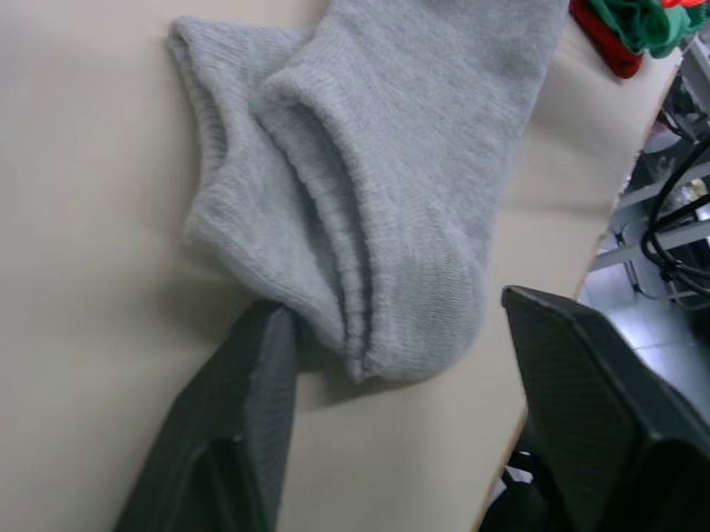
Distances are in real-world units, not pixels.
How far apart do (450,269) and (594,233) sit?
0.127 metres

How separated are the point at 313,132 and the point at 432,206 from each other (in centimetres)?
3.9

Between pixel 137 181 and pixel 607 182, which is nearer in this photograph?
pixel 137 181

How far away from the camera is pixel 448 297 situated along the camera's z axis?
0.362 feet

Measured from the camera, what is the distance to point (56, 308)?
0.077 meters

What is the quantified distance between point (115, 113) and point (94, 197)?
21 millimetres

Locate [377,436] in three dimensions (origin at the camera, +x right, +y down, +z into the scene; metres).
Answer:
(0.005, 0.039, 0.101)

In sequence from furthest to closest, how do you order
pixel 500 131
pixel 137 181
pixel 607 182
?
1. pixel 607 182
2. pixel 500 131
3. pixel 137 181

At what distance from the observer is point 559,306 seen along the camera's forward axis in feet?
0.260

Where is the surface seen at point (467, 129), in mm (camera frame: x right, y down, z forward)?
(38, -46, 147)

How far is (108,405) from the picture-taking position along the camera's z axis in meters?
0.078

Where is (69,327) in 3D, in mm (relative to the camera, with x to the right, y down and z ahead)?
(-51, 11, 78)

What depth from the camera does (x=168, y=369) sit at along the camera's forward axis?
84mm

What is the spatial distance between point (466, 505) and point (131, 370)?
3.37 inches

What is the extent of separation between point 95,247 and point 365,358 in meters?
0.058

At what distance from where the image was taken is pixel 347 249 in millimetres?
93

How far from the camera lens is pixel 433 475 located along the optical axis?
108 millimetres

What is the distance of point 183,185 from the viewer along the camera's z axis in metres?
0.094

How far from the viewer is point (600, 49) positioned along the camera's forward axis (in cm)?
31.0

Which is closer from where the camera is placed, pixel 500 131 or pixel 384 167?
pixel 384 167

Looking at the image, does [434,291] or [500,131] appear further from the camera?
[500,131]

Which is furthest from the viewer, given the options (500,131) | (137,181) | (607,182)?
(607,182)
